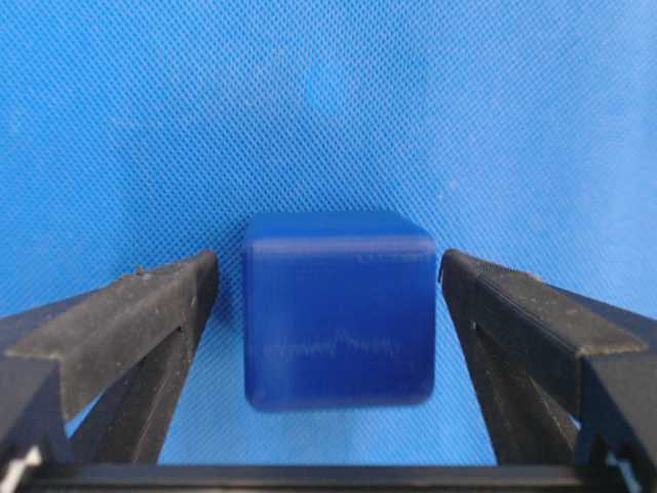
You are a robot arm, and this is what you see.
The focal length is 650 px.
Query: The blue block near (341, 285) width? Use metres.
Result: About 0.040 metres across.
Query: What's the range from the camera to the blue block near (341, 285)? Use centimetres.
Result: 13.7 centimetres, roughly.
